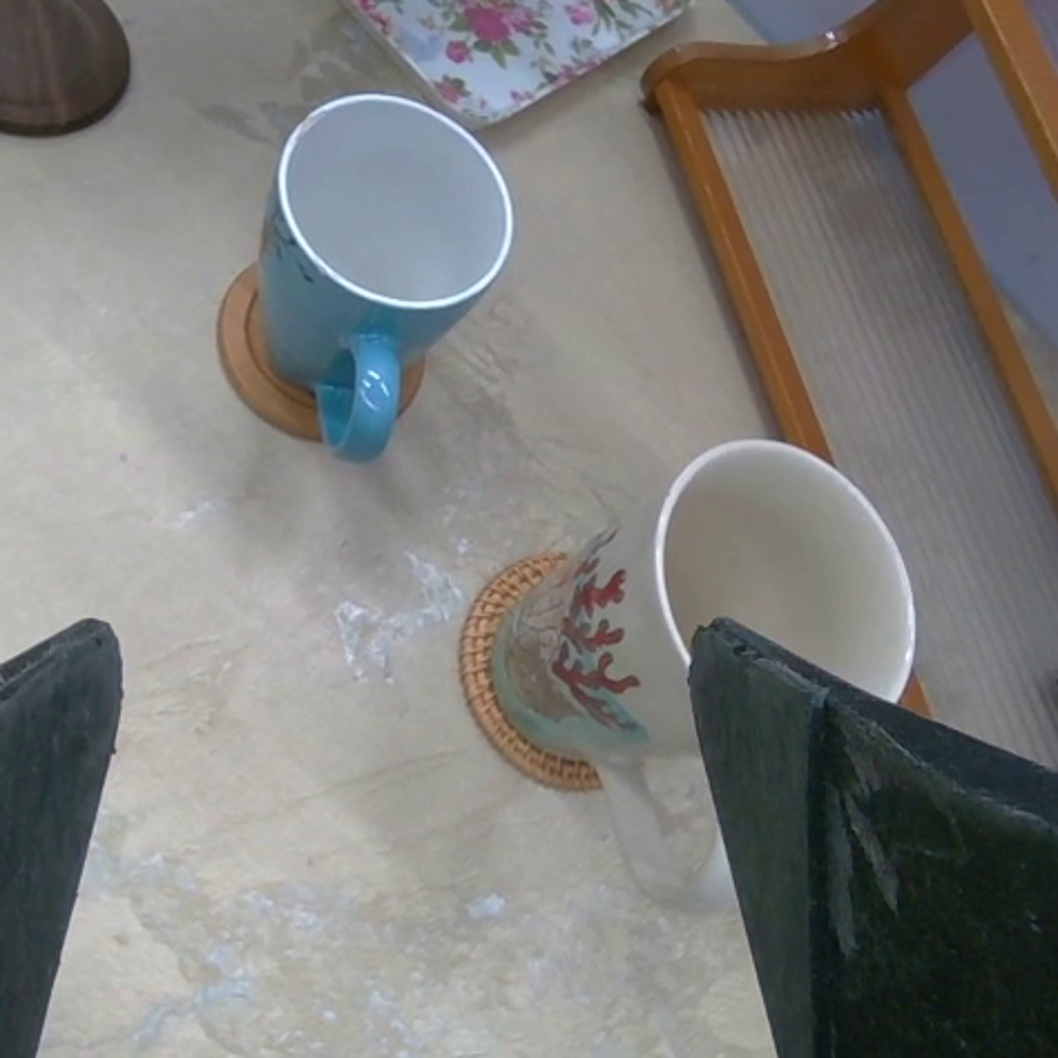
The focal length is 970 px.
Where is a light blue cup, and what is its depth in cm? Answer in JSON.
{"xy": [387, 237], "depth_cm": 36.4}
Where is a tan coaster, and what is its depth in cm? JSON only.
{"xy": [565, 773], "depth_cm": 39.3}
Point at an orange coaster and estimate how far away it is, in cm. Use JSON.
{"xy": [282, 400], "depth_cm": 39.7}
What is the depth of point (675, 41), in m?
0.559
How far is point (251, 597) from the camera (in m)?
0.377
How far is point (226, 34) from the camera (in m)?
0.452
